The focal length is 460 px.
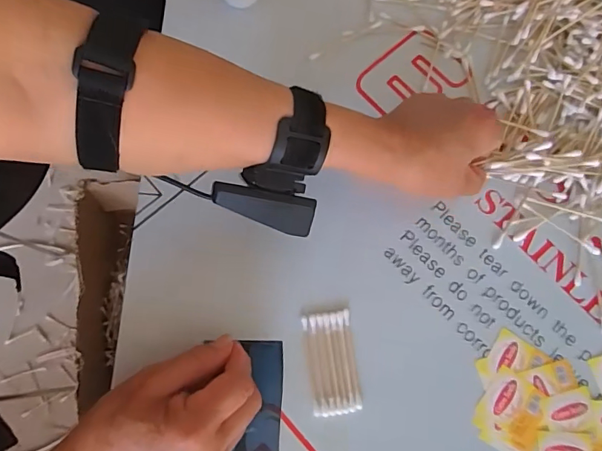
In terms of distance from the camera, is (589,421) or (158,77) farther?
(589,421)

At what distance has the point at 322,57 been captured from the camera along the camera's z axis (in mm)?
405

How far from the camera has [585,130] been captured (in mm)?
385

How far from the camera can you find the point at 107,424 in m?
0.276

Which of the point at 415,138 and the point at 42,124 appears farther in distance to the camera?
the point at 415,138

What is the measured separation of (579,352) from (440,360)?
0.106 meters

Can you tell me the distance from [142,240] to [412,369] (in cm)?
23.1

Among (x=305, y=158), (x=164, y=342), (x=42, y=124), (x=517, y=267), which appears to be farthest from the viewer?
(x=517, y=267)

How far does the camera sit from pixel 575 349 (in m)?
0.352

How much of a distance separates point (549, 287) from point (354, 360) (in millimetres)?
167

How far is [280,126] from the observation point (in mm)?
274

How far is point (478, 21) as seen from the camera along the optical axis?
0.415 meters

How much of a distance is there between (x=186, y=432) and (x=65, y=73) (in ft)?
0.660

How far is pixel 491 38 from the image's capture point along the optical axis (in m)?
0.415

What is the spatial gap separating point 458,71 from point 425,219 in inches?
5.52

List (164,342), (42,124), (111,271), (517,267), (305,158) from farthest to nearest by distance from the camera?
(111,271)
(517,267)
(164,342)
(305,158)
(42,124)

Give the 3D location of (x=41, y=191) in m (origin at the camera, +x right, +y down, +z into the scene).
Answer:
(-0.466, -0.060, 0.825)

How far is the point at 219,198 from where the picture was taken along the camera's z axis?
0.301 metres

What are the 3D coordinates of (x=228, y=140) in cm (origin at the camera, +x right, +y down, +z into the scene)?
(-4.2, -4.9, 26.6)

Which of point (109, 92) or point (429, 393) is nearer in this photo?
point (109, 92)

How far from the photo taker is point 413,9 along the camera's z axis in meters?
0.421

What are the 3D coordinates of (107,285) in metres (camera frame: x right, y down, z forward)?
(-0.313, 0.097, 0.743)

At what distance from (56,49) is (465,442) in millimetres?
356
